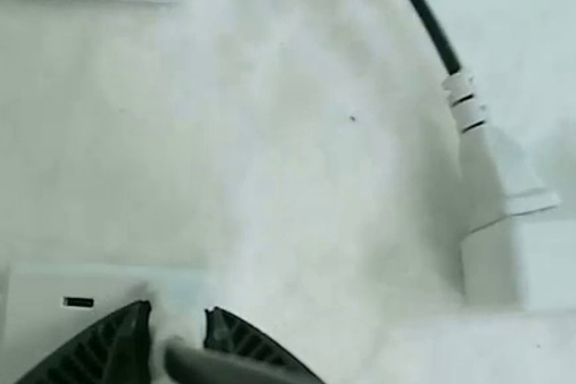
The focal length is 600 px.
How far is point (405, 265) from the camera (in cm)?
15.7
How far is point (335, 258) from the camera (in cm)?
15.7
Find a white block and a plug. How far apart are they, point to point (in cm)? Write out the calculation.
White block: pixel (548, 266), depth ≈ 13.3 cm
Plug: pixel (180, 319), depth ≈ 13.0 cm
Gap across the image ≈ 8.2 cm
Depth gap = 13.3 − 13.0 = 0.3 cm
Total distance = √(gap across the image² + depth gap²) = √(8.2² + 0.3²) = 8.2 cm
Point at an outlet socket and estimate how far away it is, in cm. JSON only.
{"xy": [52, 298], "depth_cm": 13.7}
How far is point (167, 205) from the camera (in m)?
0.157
